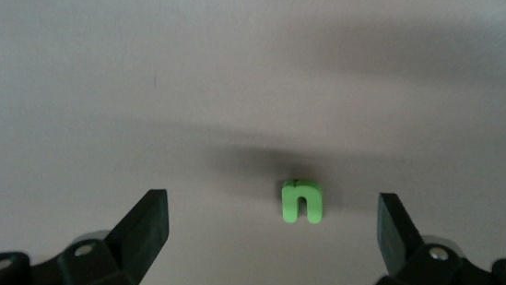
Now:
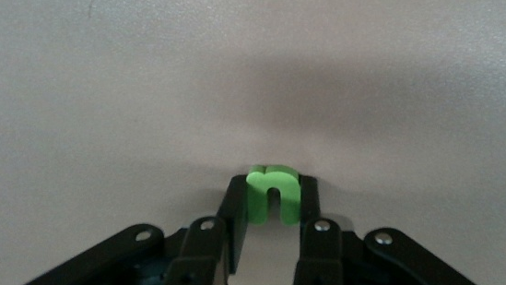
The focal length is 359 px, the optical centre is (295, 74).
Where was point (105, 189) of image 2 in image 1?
[178, 205]
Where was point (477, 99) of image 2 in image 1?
[434, 127]
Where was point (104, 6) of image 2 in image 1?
[164, 86]
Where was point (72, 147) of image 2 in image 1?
[154, 179]
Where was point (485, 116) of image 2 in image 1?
[441, 139]
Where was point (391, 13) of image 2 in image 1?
[362, 72]
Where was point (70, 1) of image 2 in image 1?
[141, 84]
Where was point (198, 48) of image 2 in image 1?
[229, 108]
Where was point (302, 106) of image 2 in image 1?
[305, 142]
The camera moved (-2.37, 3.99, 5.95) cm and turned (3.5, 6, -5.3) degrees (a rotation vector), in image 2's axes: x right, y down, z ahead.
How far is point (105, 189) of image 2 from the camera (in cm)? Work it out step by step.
Same point in image 1: (178, 205)
Lens distortion: small
With the camera's turn undone = (178, 205) rotated by (-3.5, -6, 5.3) degrees = (118, 223)
Disparity in y = 223 − 189 = 34 px
Pixels from centre = 223 − 74 = 149 px
Depth = (focal length × move down − pixels from centre × move ahead) ÷ disparity = (359 × 3.99 − 149 × 5.95) ÷ 34 = (1432.41 − 886.55) ÷ 34 = 545.86 ÷ 34 = 16.1 cm
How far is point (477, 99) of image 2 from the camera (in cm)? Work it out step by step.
Same point in image 1: (434, 127)
Lens distortion: small
With the camera's turn undone = (434, 127) rotated by (-3.5, -6, 5.3) degrees = (387, 158)
Disparity in x = 387 − 477 = -90 px
Pixels from centre = 387 − 295 = 92 px
Depth = (focal length × move right − pixels from centre × move ahead) ÷ disparity = (359 × (-2.37) − 92 × 5.95) ÷ (-90) = (-850.83 − 547.4) ÷ (-90) = -1398.23 ÷ (-90) = 15.5 cm
